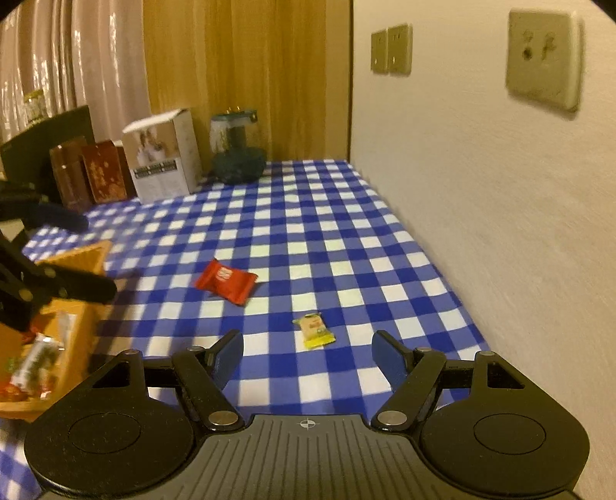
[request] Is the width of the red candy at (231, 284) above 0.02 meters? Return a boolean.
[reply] true
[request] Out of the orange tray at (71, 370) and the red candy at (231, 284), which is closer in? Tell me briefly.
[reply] The orange tray.
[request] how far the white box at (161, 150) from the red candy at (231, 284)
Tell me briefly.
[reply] 0.394 meters
